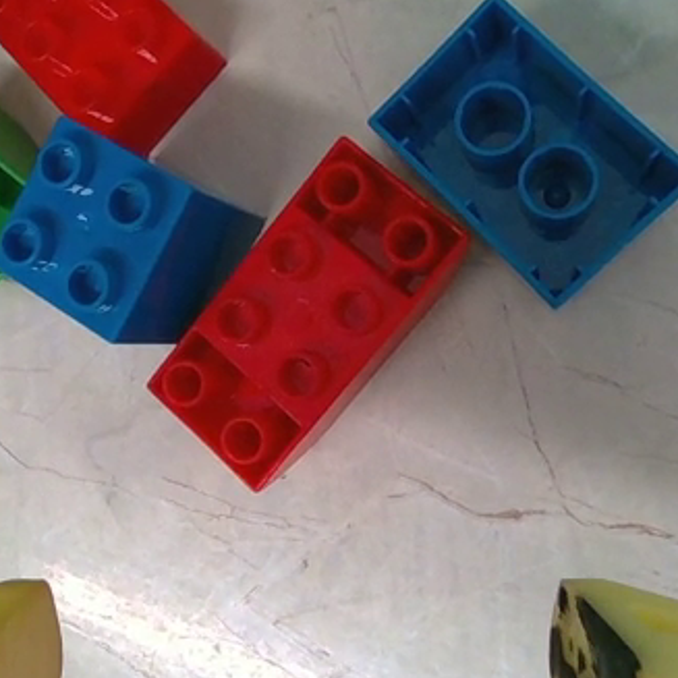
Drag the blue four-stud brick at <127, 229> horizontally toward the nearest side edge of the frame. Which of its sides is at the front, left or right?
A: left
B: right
A
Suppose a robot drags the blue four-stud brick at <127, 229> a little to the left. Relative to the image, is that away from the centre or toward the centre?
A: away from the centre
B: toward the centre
A
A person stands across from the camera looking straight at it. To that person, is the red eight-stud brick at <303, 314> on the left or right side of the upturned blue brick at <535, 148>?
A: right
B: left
A
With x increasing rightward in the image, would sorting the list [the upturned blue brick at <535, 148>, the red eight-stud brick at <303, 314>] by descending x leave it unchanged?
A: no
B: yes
B
